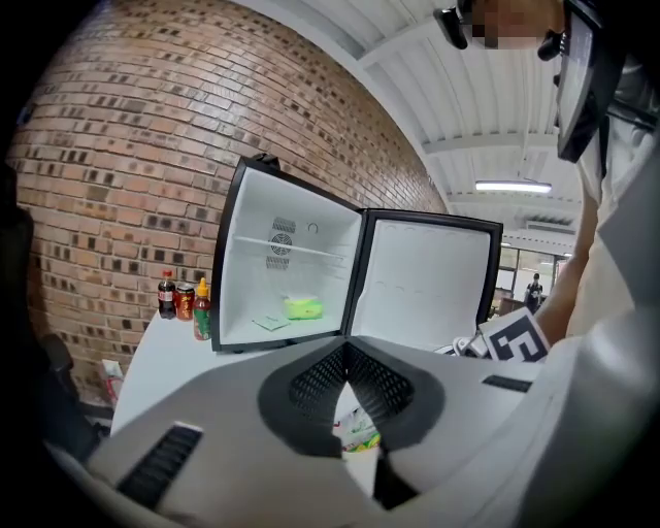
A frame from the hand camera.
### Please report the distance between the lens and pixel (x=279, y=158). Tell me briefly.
Roughly 633mm.

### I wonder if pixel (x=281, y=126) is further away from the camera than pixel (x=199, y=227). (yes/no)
yes

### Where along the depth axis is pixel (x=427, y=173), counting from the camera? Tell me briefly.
It's roughly 1848mm from the lens.

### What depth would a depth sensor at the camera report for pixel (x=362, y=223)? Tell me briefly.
Roughly 514mm from the viewpoint.

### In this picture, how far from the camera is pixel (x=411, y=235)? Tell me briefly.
433mm from the camera.

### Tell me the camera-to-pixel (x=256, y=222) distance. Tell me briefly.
Close to 498mm.

